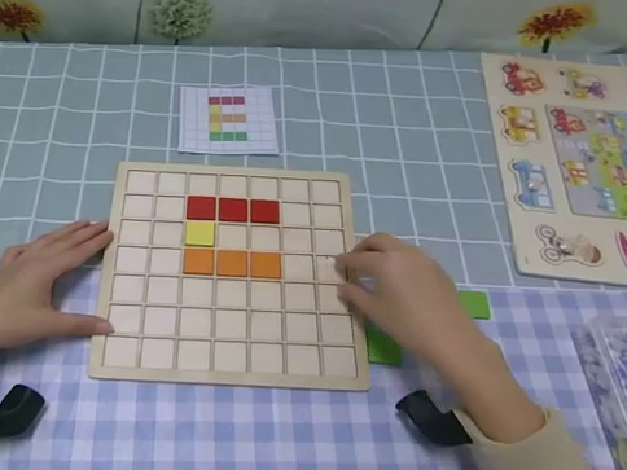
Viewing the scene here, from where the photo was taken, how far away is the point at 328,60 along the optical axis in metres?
0.673

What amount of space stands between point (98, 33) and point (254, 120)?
0.229m

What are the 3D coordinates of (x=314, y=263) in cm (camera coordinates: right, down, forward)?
(0.0, 2.7, 54.8)

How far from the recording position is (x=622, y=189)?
64.9cm

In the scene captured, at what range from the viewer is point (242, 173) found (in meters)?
0.580

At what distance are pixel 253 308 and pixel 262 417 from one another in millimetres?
94

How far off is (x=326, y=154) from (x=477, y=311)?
209mm

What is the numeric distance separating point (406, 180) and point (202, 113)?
8.53 inches

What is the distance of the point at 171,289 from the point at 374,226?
0.200 meters

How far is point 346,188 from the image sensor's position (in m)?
0.591

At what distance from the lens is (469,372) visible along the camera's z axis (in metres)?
0.430

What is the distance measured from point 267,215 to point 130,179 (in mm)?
135

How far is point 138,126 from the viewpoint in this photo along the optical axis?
585mm

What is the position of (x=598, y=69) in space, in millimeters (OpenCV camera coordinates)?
(313, -207, 729)

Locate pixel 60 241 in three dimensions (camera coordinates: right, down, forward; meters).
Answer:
(-0.213, 0.007, 0.489)

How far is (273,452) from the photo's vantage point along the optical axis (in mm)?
475

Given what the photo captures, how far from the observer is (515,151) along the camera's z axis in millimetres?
653

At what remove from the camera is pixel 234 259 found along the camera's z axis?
534 millimetres
